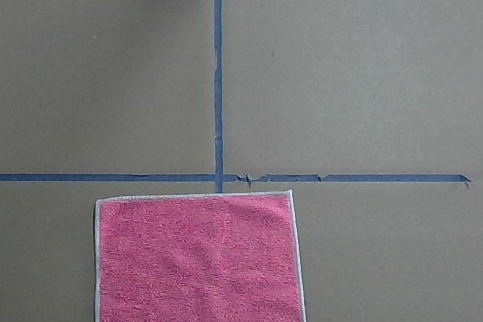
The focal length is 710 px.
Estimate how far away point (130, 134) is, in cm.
92.1
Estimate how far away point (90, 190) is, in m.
0.892
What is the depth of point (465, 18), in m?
0.989
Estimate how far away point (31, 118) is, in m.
0.928
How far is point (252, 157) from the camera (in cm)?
91.0
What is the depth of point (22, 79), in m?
0.944
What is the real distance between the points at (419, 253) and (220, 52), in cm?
38.4
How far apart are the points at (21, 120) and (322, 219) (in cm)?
41.5
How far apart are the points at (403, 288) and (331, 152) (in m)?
0.198
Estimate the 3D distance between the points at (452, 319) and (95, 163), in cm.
48.0
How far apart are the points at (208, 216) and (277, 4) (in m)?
0.341
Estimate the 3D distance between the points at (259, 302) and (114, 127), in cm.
30.5
